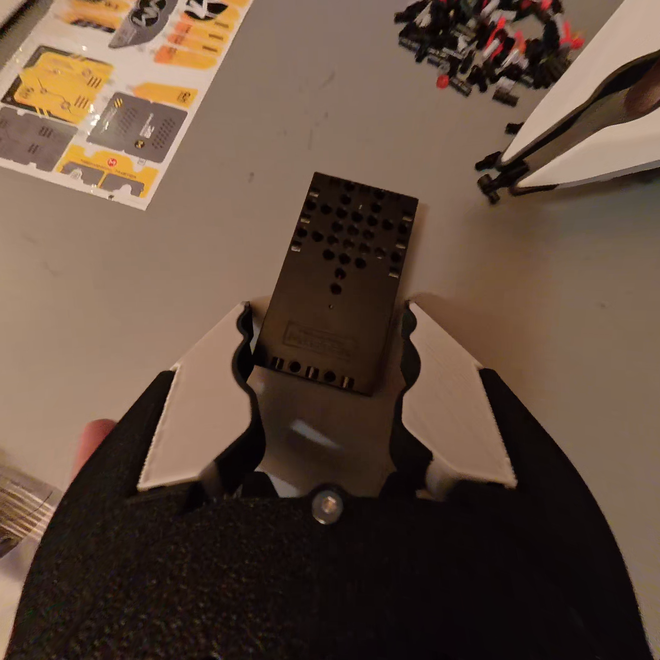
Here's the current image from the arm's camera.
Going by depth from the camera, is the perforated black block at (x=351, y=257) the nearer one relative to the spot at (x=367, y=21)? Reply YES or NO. YES.
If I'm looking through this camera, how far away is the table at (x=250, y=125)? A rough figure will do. 179 mm.
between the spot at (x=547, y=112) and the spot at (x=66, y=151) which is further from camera The spot at (x=66, y=151).
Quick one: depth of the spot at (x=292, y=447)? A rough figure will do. 139 mm.
